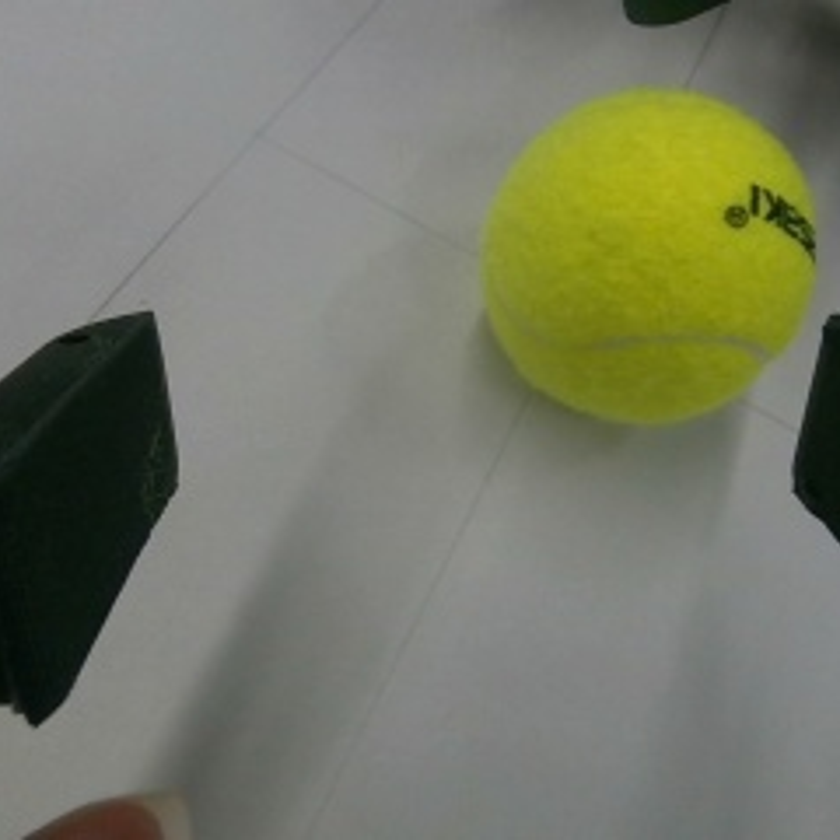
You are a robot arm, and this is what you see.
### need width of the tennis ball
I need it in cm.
6.1 centimetres.

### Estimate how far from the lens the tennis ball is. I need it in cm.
12.8 centimetres.

